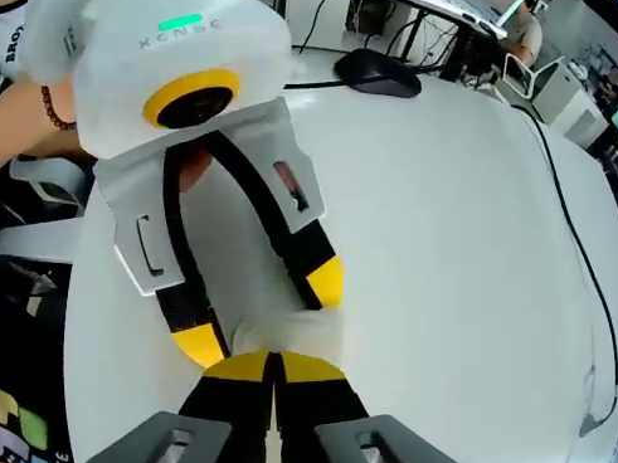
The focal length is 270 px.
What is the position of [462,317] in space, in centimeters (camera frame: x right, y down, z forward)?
(12.0, 6.5, 17.3)

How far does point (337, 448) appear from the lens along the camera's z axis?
4.7 centimetres

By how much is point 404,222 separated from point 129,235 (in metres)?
0.181

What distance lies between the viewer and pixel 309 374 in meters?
0.090

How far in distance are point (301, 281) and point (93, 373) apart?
158 millimetres

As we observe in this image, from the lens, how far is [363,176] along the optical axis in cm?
20.6

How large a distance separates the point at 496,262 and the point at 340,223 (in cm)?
15.4

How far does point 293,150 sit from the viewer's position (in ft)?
0.410

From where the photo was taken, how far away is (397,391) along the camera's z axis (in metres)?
0.146

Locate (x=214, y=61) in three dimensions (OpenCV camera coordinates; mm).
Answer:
(-22, -42, 52)

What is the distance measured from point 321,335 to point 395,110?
9.14 inches

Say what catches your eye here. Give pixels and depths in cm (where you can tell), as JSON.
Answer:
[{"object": "black cable", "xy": [582, 247]}, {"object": "case", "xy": [298, 332], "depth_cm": 12.8}]

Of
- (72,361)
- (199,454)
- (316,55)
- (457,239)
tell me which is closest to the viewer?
(199,454)

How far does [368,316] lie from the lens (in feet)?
0.538

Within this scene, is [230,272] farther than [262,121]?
Yes

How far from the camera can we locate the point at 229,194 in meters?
0.182

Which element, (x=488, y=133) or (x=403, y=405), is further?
(x=488, y=133)

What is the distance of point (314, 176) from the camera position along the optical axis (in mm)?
132
